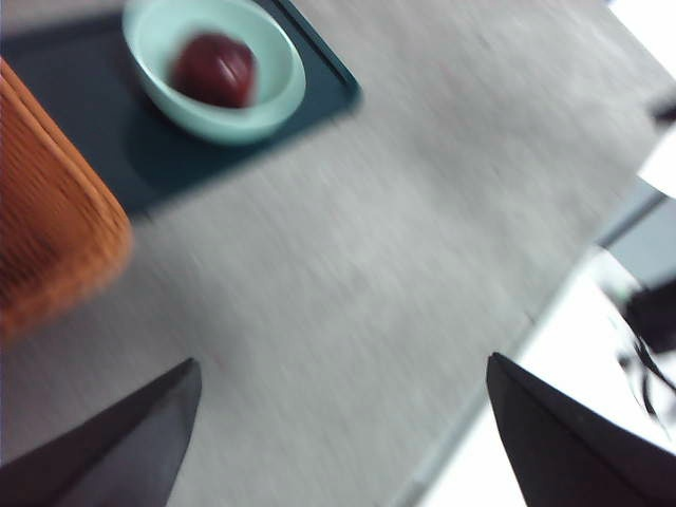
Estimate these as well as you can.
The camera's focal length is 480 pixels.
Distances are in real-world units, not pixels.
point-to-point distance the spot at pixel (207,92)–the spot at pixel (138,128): 0.058 meters
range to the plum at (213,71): 0.351 meters
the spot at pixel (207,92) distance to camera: 0.357 meters
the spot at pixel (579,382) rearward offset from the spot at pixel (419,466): 0.087 meters
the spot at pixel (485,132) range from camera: 0.526 meters
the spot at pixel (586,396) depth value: 0.423 meters
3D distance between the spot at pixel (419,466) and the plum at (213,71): 0.320 meters
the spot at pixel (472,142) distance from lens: 0.512 meters
